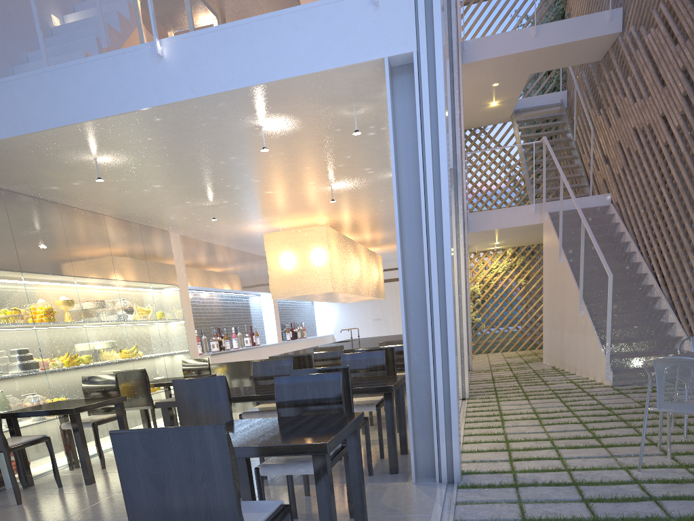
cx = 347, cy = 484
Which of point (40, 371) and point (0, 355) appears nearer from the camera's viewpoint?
point (0, 355)

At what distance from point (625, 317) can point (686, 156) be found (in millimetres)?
991

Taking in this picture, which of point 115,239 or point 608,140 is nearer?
point 115,239

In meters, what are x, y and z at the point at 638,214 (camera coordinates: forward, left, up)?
(4.29, -2.25, 2.08)

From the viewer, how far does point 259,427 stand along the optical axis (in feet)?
4.37

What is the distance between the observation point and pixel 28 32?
256cm

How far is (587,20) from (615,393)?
347cm

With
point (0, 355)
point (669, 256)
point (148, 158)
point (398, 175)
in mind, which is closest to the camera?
point (398, 175)

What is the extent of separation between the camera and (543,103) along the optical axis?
6.10 m

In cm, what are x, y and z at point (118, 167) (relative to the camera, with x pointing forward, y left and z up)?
(226, 93, 128)

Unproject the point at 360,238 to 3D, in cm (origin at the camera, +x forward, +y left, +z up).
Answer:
(479, -11, 212)

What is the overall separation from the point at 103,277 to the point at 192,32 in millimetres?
1644

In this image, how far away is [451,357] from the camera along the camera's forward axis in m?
1.73

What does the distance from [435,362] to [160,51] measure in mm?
1224

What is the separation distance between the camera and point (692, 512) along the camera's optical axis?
140cm

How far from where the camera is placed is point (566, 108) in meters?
6.11

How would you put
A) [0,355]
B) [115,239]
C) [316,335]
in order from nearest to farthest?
[0,355]
[115,239]
[316,335]

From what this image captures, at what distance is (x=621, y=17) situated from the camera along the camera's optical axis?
4.43m

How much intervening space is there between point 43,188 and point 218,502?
7.73ft

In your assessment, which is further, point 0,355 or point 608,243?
point 608,243

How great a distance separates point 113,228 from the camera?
3.10 metres

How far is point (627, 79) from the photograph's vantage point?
4.45 m

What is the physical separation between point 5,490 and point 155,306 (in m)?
1.62
